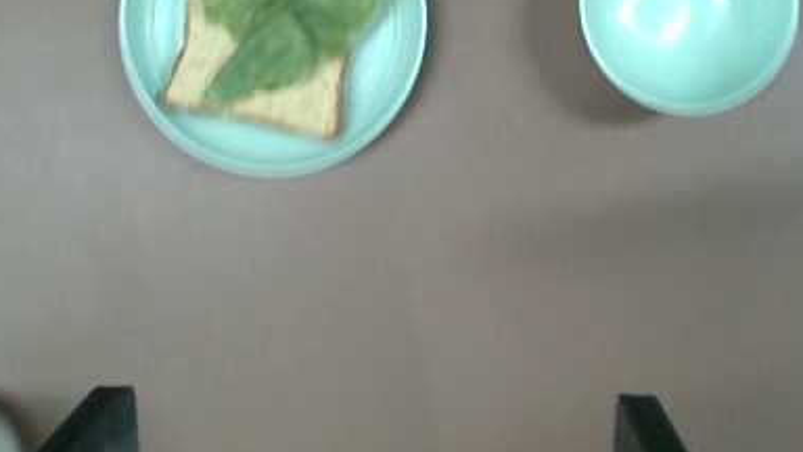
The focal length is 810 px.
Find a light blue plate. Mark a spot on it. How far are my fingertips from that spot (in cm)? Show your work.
Where the fingertips would meet: pixel (378, 439), depth ≈ 16.4 cm
Light blue plate: pixel (387, 51), depth ≈ 54.1 cm
Forward = object depth − fingertip depth = 54.1 − 16.4 = 37.7 cm
Right of the fingertips ≈ -1.7 cm
Down from the fingertips ≈ -11.6 cm
Straight-line distance = √(forward² + right² + down²) = √(37.7² + (-1.7)² + (-11.6)²) = 39.5 cm
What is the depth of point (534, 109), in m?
0.551
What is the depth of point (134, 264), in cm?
55.1
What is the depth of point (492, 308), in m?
0.552
